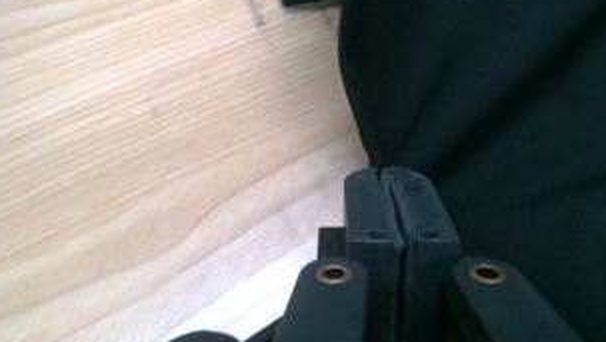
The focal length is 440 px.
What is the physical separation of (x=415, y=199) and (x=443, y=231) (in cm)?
1.2

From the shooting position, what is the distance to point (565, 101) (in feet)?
0.371

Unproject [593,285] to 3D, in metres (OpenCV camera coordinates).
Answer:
(0.061, 0.024, 0.085)

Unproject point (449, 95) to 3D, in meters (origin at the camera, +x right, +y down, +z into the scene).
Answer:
(0.038, -0.020, 0.110)

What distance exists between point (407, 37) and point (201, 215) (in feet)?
0.246

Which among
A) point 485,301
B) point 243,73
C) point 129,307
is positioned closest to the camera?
point 485,301

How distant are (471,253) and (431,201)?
0.060ft

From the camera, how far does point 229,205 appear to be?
12.5 cm

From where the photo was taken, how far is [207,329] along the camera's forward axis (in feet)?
0.363

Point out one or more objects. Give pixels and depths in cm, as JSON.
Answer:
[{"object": "bare table", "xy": [95, 141], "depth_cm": 14.0}, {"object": "trousers", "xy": [563, 121], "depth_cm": 10.9}]

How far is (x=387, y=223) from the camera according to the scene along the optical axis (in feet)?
0.267

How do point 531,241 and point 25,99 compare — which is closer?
point 531,241

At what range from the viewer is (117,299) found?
0.117m

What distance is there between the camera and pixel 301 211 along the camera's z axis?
4.81 inches

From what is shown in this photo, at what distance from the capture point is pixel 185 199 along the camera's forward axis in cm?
12.8

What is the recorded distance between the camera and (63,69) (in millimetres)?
155

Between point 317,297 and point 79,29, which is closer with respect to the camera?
point 317,297
